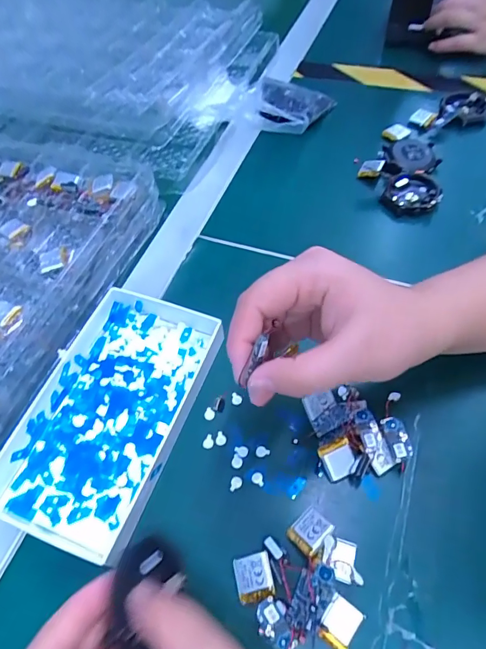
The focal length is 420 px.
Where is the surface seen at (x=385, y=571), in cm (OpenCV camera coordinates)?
(8.3, 14.4, 24.4)

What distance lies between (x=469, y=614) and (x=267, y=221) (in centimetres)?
37.9

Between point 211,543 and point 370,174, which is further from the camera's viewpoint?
point 370,174

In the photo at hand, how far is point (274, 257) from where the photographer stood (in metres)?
0.384

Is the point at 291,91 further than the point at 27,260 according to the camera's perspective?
Yes

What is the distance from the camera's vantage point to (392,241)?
426 millimetres

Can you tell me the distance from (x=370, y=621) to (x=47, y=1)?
2.740 feet

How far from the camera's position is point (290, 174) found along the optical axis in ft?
1.462

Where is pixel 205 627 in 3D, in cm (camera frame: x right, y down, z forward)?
(-1.5, 12.4, 17.3)

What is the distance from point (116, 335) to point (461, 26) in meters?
0.525

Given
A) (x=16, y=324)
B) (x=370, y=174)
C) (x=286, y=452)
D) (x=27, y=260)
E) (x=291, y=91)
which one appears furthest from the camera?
(x=291, y=91)

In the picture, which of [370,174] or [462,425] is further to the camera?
[370,174]

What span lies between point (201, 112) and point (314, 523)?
44.7cm

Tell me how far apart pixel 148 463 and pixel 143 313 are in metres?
0.122

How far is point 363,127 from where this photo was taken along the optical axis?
46.6 centimetres

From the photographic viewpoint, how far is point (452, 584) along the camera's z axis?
0.244m

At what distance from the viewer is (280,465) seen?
284mm

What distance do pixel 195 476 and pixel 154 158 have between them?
13.36 inches

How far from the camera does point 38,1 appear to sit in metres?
0.629

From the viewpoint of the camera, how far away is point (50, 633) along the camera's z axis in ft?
0.540

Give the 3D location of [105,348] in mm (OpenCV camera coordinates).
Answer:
(-109, 19, 333)

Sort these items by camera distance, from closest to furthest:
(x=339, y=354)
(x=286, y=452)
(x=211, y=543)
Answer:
(x=339, y=354), (x=211, y=543), (x=286, y=452)

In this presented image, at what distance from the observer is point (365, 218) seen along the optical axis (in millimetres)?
437
